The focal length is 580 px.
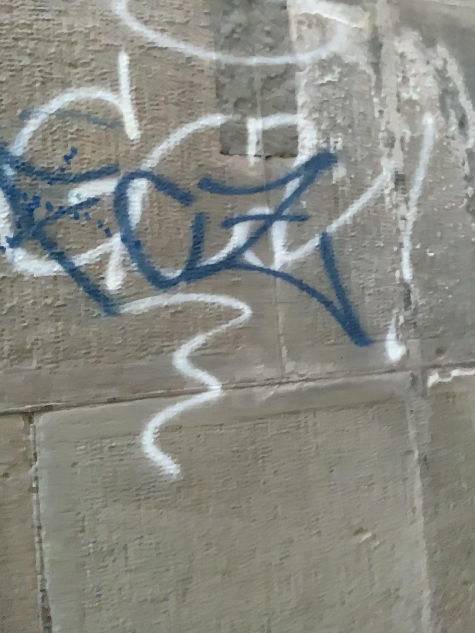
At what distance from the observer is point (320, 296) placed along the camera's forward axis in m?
1.27

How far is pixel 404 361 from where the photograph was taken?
1.33m

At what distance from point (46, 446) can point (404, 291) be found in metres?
0.85

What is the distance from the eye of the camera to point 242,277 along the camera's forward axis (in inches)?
47.6

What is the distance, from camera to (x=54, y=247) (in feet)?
3.56

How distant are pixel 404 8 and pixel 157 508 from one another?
1.29 meters

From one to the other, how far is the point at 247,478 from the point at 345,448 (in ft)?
0.76

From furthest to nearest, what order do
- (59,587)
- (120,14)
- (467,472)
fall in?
1. (467,472)
2. (120,14)
3. (59,587)

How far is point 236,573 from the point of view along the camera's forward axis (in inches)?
45.8

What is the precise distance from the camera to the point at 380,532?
4.21ft

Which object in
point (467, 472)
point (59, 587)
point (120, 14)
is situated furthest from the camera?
point (467, 472)

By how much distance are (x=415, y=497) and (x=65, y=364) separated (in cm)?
83

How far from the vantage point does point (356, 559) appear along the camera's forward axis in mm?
1256

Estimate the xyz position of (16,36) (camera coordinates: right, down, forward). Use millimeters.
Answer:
(-419, -533, 1083)

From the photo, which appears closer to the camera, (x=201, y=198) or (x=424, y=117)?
(x=201, y=198)

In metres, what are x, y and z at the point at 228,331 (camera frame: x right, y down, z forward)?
(-0.02, 0.03, 1.19)

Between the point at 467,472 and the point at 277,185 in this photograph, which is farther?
the point at 467,472

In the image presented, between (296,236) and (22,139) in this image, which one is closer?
(22,139)

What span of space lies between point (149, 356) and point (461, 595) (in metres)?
0.92

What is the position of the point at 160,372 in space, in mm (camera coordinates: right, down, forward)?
(-152, 111, 1140)

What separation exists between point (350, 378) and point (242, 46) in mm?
762

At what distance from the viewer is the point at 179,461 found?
114cm

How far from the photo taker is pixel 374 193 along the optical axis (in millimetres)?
1332
